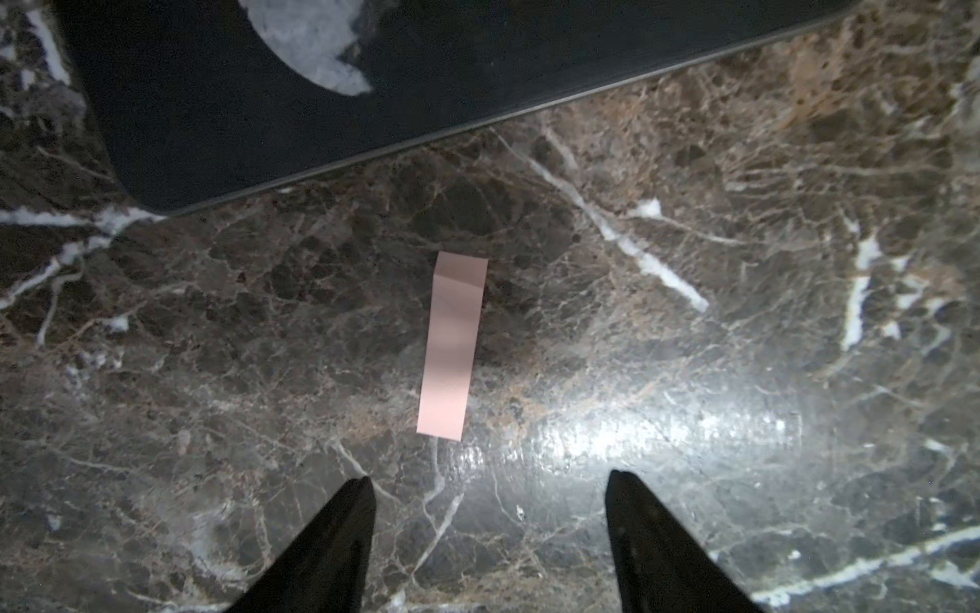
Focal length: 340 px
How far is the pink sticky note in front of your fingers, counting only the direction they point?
53 mm

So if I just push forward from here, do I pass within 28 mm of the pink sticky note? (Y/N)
Y

